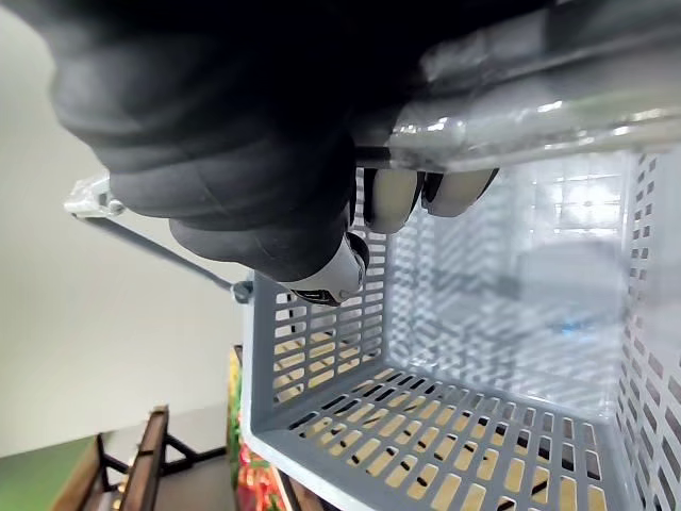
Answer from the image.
Give me the depth of the surface at x=427, y=467.
a) 20in b) 5in c) 2in d) 10in
-> d
Give me the depth of the surface at x=601, y=485.
a) 8in b) 5in c) 3in d) 2in
-> a
Give me the depth of the surface at x=161, y=127. Use inches. A rough figure will do.
-> 2in
Give me the depth of the surface at x=561, y=40. Use inches. A rough figure will do.
-> 2in
